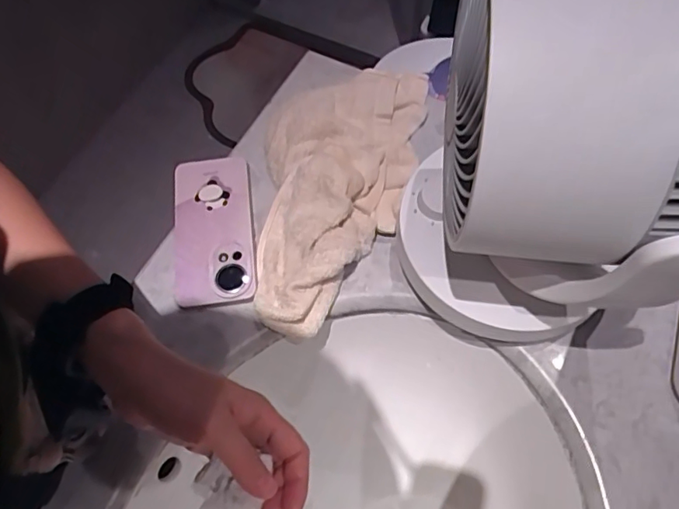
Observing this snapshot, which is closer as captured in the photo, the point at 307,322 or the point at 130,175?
the point at 307,322

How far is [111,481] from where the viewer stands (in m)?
0.442

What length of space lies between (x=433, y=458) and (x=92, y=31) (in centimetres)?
171.2

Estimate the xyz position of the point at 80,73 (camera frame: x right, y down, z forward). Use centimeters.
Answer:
(-85.4, -59.8, 176.9)

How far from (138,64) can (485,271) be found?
62.53 inches

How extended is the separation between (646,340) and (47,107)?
192.0 centimetres

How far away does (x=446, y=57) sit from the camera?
1.140 metres

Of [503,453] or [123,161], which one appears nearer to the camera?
[503,453]

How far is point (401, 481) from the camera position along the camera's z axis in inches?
22.25

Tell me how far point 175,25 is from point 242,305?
1390 millimetres

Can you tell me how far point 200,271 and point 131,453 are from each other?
0.555 feet

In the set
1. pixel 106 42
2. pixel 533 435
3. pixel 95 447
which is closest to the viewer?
pixel 95 447

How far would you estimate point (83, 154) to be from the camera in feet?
6.085

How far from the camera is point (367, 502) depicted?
560mm

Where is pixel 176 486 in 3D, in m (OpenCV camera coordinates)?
(-0.151, 0.215, 0.498)

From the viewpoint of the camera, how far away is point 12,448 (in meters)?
0.376

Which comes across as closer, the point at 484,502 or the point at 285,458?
the point at 285,458

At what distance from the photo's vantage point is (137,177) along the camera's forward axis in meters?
1.833

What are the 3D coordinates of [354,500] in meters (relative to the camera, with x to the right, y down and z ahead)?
(0.016, 0.256, 0.560)

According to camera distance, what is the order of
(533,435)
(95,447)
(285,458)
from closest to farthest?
(285,458) < (95,447) < (533,435)

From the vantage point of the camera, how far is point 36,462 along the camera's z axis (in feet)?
1.310

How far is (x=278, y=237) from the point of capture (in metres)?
0.534

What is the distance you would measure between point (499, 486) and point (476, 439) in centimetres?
5.1
